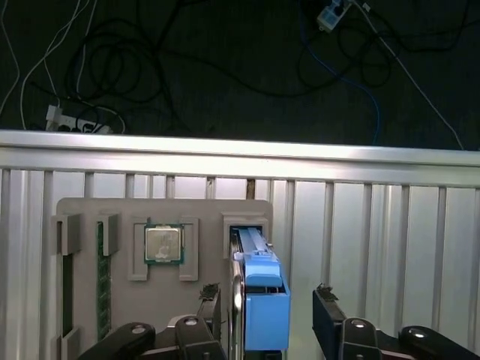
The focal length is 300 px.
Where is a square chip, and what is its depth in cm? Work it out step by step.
Pixel: (163, 244)
Opposite edges: (163, 225), (164, 262)
Apparent span = √((164 − 163)² + (262 − 225)²) = 37 px
Actual span ≈ 3.5 cm
Depth = focal length × actual span ÷ apparent span = 300 × 3.5 ÷ 37 = 28.4 cm
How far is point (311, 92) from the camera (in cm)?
109.4
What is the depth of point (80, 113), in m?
1.090
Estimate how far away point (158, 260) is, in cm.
27.3
